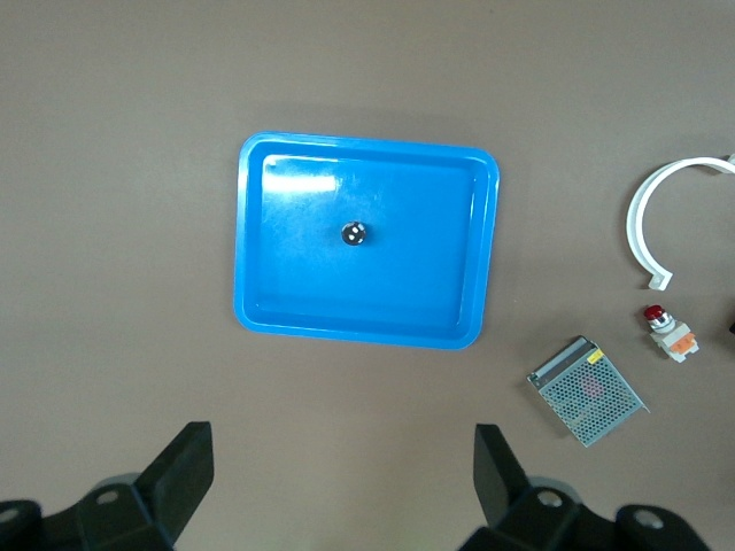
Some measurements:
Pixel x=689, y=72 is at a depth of 571 millimeters.
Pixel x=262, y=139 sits 568 millimeters from the camera.
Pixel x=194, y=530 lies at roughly 687 millimeters from the camera.
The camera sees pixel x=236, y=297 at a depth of 601 millimeters.
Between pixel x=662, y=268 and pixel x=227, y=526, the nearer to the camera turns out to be pixel x=662, y=268.
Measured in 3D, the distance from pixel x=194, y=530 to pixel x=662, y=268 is 782 millimeters.
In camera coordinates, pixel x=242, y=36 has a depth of 576 millimeters.
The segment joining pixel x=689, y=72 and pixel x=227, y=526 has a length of 915 millimeters.
